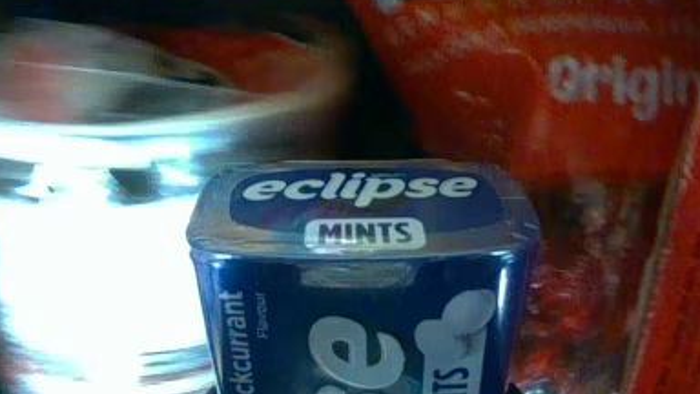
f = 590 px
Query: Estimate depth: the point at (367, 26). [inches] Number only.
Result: 4.2
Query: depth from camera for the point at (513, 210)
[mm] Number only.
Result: 67
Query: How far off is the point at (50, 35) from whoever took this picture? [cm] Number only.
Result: 9.6
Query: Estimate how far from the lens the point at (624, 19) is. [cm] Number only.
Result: 9.2
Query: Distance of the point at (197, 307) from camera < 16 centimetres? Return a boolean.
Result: true
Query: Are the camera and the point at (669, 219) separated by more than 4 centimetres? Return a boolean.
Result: true
